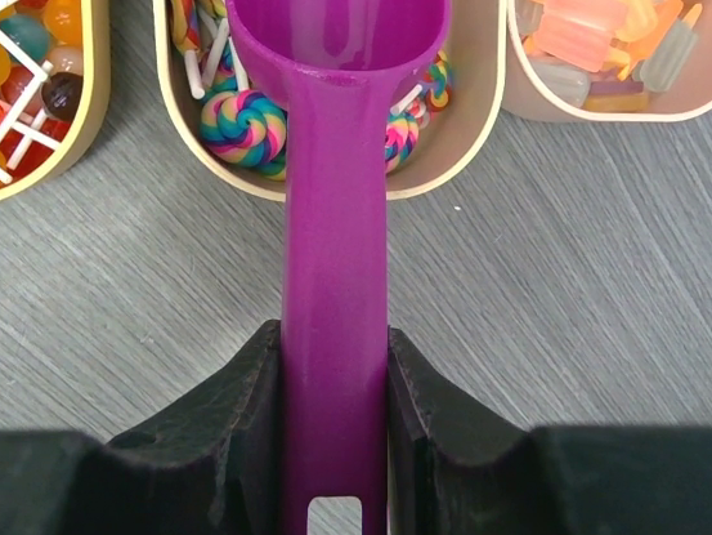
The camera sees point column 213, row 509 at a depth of 57 mm.
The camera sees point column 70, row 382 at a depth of 197 mm.
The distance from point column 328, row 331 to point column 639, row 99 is 173 mm.
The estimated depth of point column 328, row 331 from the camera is 108 mm.
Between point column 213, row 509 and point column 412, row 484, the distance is 29 mm.
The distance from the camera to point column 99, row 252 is 192 mm.
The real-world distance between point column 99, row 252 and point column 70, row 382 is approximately 49 mm.
